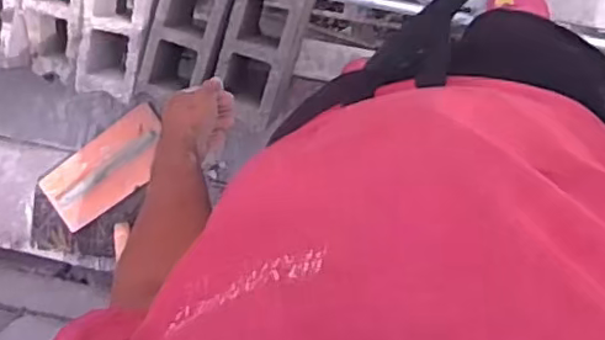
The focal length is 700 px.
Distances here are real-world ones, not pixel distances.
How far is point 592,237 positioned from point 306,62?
1.282 meters

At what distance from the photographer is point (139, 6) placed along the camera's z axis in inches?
53.16

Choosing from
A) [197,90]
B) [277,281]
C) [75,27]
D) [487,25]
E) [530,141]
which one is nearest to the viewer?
[277,281]

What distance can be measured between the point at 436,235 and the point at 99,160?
1.429 m

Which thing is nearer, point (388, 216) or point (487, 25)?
point (388, 216)

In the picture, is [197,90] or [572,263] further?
[197,90]

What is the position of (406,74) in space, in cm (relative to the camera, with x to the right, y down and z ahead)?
(9.7, -9.2, 67.7)

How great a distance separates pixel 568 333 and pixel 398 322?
58 millimetres

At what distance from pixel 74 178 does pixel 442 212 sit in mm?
1439

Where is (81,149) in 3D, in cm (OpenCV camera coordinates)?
(-52.5, -4.8, 163.1)

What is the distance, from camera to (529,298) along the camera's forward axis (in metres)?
0.266

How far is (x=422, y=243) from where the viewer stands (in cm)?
31.2

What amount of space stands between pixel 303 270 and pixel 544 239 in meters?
0.103

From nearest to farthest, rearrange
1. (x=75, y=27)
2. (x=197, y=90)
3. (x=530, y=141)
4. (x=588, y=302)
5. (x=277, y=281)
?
(x=588, y=302)
(x=277, y=281)
(x=530, y=141)
(x=197, y=90)
(x=75, y=27)

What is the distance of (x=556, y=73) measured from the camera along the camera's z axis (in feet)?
2.637

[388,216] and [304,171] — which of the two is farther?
[304,171]

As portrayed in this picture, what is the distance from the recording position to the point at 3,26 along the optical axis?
4.542ft

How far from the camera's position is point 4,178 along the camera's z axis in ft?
5.518

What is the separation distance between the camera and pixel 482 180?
0.341 m

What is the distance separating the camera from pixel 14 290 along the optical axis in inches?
67.44

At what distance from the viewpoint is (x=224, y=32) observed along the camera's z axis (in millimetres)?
1348

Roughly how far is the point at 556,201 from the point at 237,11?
1085 mm

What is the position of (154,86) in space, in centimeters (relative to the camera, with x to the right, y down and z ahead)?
(-30.0, -16.8, 139.5)
